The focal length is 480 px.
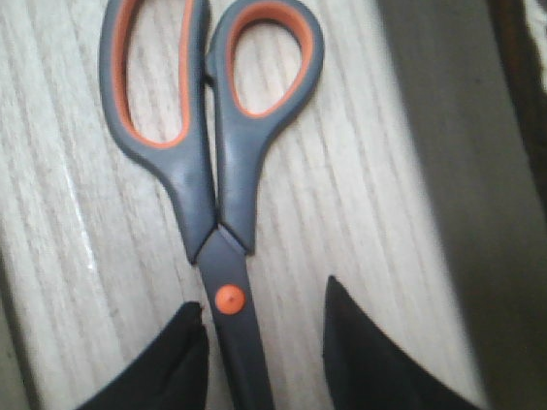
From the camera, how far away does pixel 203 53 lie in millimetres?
168

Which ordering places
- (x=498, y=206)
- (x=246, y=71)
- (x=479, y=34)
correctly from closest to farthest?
1. (x=479, y=34)
2. (x=246, y=71)
3. (x=498, y=206)

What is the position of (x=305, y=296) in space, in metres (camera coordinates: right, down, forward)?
(0.012, 0.033, 0.176)

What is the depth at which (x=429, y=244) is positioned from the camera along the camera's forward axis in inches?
7.44

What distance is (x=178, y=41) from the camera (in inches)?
6.77

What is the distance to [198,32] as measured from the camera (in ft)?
0.54

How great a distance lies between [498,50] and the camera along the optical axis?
0.12m

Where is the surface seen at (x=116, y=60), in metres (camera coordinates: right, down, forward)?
(-0.053, -0.049, 0.160)

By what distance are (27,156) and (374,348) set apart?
12.7cm

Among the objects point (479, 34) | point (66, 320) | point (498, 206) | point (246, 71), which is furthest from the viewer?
point (498, 206)

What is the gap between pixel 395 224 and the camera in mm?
187

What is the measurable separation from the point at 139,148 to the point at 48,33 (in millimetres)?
52

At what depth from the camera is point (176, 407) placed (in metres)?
0.08

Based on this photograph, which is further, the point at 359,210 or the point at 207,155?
the point at 359,210

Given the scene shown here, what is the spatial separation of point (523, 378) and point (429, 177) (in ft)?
0.27

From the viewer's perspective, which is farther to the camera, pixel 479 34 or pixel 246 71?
pixel 246 71

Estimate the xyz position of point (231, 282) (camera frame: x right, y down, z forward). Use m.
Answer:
(-0.014, 0.027, 0.163)

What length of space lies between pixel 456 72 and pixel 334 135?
2.35 inches

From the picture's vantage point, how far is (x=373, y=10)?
19.4 cm

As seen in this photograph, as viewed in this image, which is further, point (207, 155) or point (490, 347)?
point (490, 347)

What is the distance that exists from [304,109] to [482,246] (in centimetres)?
8.9

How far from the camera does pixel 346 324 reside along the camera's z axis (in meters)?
0.10

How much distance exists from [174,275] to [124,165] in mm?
42
